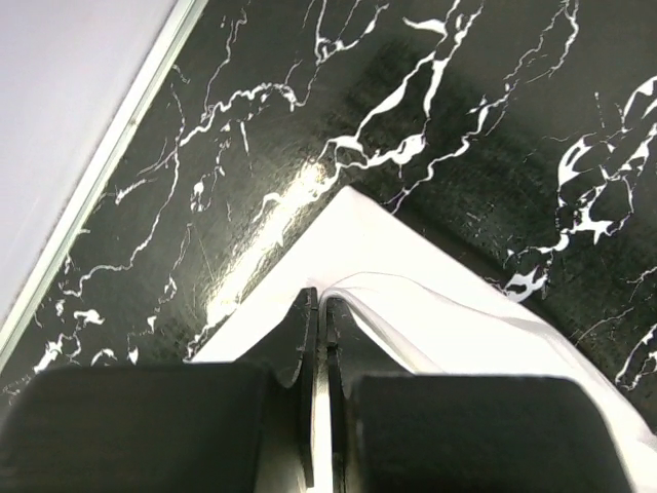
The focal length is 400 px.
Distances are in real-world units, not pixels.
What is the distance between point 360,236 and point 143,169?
14.5cm

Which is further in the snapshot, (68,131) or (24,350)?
(24,350)

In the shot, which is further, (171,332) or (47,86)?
(171,332)

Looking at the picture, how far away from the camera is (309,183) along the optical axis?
0.792 ft

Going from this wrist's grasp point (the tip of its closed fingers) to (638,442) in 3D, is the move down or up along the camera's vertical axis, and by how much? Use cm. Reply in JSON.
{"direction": "down", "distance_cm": 9.9}

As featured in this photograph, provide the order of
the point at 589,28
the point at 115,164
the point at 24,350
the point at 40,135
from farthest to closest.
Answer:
the point at 24,350
the point at 115,164
the point at 40,135
the point at 589,28

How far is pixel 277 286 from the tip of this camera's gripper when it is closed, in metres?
0.12

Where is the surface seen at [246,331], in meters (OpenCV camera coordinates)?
(-0.057, 0.055, 0.272)

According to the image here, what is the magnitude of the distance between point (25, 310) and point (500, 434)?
0.36 meters

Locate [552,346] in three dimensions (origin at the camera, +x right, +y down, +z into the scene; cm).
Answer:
(13.6, 5.9, 24.2)

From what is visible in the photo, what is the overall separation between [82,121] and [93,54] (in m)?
0.04

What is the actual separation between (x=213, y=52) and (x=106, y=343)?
21.7cm

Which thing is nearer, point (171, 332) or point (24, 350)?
point (171, 332)

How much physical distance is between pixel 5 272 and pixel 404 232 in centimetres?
27.7

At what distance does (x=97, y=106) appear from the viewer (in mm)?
246

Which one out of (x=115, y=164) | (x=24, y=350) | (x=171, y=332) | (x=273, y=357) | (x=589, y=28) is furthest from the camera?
(x=24, y=350)

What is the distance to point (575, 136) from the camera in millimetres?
214

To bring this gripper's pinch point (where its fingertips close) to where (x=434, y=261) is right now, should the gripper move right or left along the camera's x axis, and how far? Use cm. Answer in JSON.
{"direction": "right", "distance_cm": 6.5}

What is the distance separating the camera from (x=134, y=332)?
28.7cm

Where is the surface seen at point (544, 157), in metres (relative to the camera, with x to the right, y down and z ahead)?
(0.118, -0.051, 0.219)

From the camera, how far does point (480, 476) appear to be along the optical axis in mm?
30

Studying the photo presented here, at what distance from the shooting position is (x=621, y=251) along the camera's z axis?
0.737ft

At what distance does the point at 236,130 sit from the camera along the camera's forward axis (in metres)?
0.24

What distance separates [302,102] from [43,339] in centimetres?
26.4

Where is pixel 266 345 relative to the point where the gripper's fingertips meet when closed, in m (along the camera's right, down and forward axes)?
(-0.013, 0.003, -0.057)

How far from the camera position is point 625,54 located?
20.1 cm

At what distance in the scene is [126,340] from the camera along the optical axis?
0.953 feet
